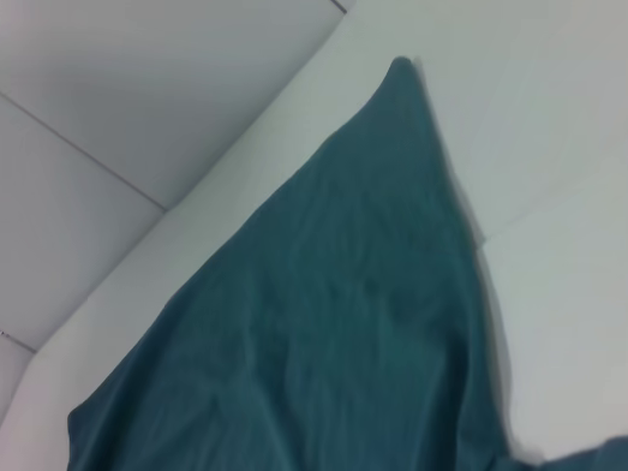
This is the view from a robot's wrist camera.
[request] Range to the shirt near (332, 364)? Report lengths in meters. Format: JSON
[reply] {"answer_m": 0.444}
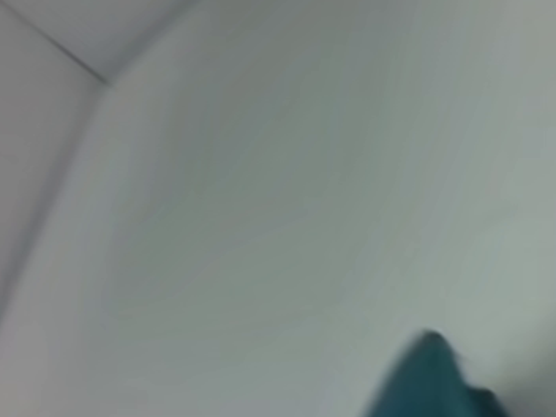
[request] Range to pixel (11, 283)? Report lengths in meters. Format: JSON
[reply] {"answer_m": 1.136}
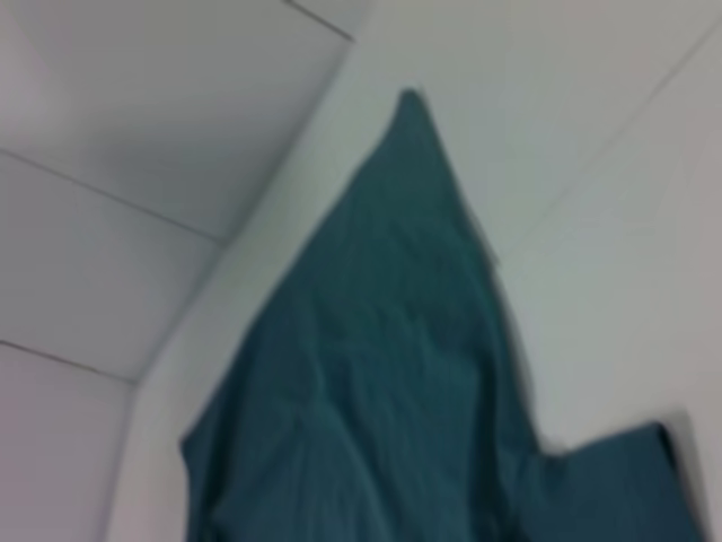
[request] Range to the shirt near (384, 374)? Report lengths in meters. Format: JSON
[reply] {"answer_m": 0.499}
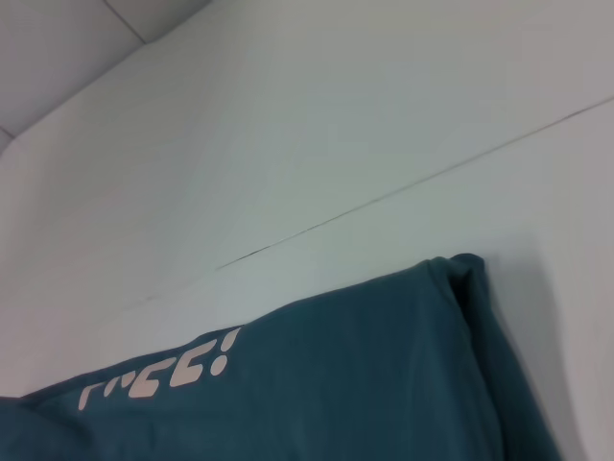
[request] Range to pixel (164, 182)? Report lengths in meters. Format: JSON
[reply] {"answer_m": 0.635}
